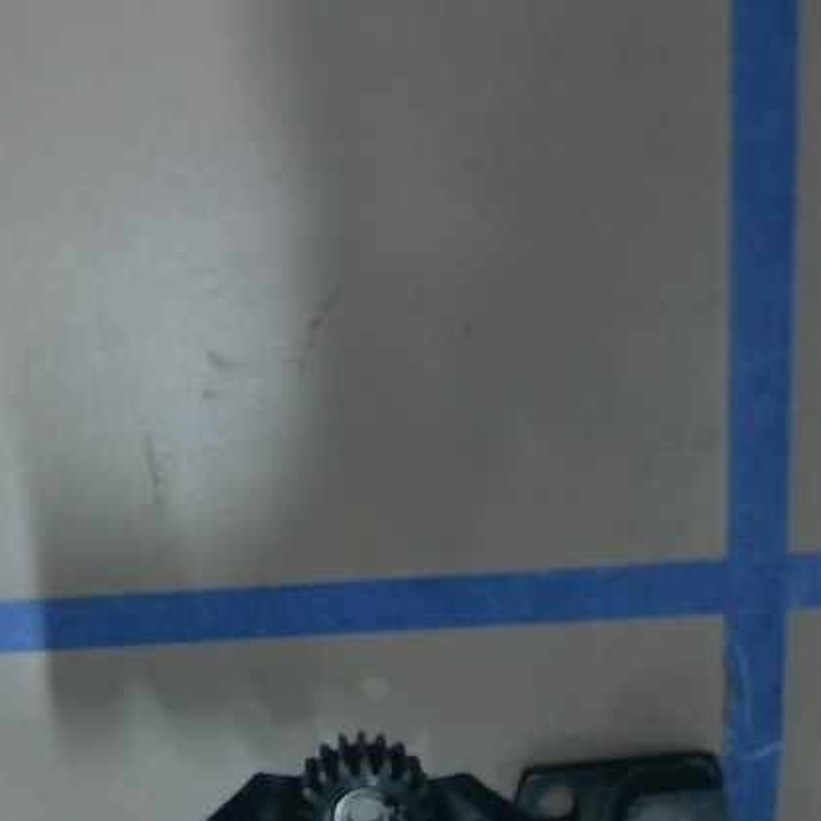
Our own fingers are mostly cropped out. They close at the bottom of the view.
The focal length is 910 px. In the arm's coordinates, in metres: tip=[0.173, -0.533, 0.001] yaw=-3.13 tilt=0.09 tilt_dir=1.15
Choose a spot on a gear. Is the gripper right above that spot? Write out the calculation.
Gear: at (367, 796)
Where the gripper would land: (356, 778)
Gap right in the picture ~ 0.001 m
Gap up in the picture ~ 0.013 m
Picture right, in the arm's axes = (cos(yaw), sin(yaw)) = (cos(-3.13), sin(-3.13)) = (-1.000, -0.012)
Picture up, in the arm's axes = (-sin(yaw), cos(yaw)) = (0.012, -1.000)
Move = gap right * picture right + gap up * picture up = 0.001 * (-1.000, -0.012) + 0.013 * (0.012, -1.000) = (-0.001, -0.013) m
Goal = tip + move = (0.173, -0.533) + (-0.001, -0.013) = (0.172, -0.546) m
Distance to move = sqrt((-0.001)**2 + (-0.013)**2) = 0.013 m
Lined up (within 0.02 m)? 0.013 < 0.02, so yes
